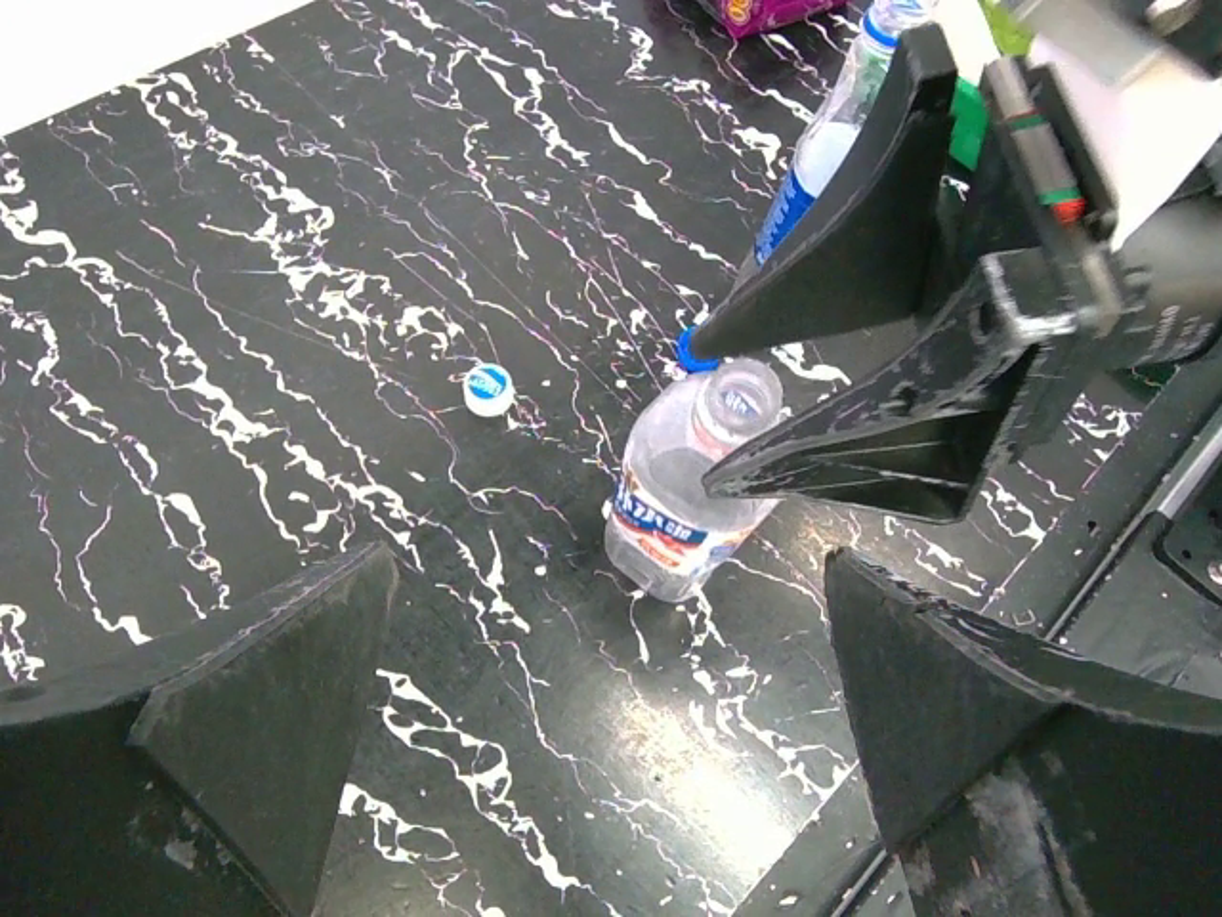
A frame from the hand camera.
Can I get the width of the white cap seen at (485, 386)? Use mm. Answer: 29 millimetres
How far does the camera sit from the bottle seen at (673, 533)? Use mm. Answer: 328 millimetres
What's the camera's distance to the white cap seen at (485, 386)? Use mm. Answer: 464 millimetres
